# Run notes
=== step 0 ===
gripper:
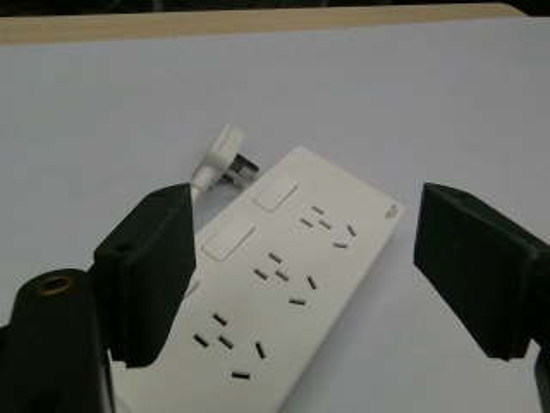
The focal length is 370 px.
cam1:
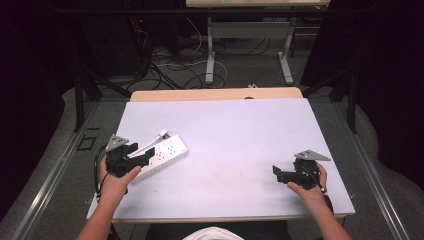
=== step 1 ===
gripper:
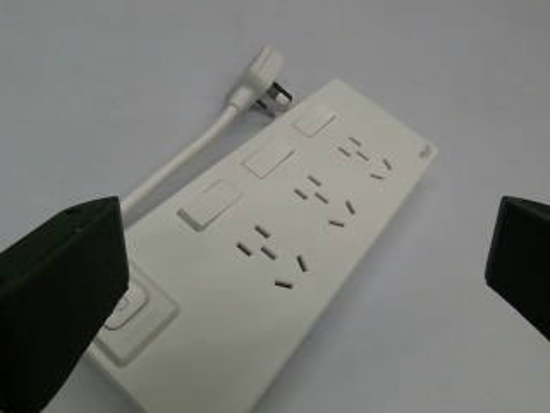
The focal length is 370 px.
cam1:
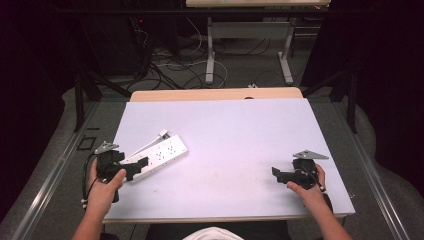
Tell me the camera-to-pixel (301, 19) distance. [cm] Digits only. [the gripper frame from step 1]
32.5
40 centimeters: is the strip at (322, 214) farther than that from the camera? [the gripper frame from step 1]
No.
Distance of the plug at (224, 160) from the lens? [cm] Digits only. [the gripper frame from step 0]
22.9
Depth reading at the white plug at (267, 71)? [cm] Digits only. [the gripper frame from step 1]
22.4
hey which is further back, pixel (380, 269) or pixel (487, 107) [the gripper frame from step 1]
pixel (487, 107)
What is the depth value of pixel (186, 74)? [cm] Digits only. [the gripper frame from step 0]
33.3
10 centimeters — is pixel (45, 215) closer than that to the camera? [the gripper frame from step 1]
No.
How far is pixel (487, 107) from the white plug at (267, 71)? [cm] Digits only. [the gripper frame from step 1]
20.7
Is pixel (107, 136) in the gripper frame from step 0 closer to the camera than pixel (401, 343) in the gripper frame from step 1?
No.
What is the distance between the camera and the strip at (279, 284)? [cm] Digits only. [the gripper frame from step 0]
18.7
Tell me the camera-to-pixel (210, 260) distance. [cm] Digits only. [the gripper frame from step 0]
19.1
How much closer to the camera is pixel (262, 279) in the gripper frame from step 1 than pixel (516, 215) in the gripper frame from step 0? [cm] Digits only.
11.6
